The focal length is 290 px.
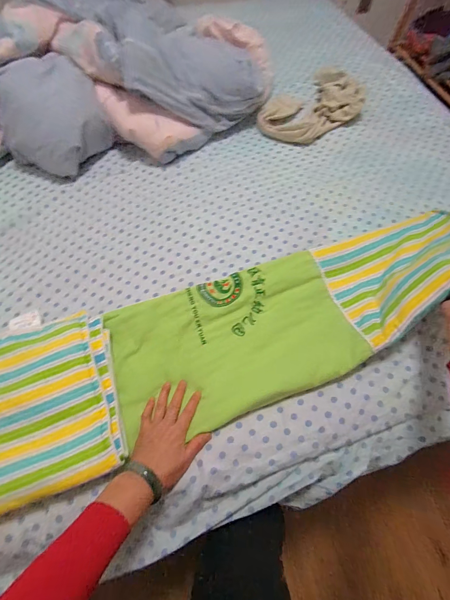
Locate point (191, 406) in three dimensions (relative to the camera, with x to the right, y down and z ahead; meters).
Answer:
(-0.055, 0.175, 0.473)

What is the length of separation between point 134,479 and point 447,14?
9.012ft

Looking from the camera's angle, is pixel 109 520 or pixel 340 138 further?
pixel 340 138

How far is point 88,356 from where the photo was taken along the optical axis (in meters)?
0.471

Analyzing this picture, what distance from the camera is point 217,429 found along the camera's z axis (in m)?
0.457

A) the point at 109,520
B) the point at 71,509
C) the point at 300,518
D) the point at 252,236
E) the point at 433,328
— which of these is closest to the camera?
the point at 109,520

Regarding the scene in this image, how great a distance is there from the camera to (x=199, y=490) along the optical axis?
16.84 inches

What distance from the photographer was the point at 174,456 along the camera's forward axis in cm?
42.3

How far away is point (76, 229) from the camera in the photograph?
67.4 centimetres

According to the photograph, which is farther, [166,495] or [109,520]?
[166,495]

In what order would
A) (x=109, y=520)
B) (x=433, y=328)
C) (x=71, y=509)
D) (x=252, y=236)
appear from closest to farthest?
(x=109, y=520), (x=71, y=509), (x=433, y=328), (x=252, y=236)

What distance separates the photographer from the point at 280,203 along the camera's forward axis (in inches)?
27.00

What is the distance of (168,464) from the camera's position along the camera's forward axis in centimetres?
41.4

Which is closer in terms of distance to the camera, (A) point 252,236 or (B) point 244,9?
(A) point 252,236

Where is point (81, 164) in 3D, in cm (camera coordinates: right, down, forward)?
(-38.2, -36.0, 76.7)

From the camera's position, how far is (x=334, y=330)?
50.4 cm

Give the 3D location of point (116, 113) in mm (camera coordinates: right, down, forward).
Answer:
(-260, -449, 691)

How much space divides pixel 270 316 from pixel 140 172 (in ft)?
1.741

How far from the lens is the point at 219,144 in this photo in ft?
2.621

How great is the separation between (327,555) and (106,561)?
2.677ft

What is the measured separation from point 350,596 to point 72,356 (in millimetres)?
982

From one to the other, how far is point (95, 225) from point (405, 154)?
82.0 centimetres

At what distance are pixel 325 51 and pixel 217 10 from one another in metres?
0.521
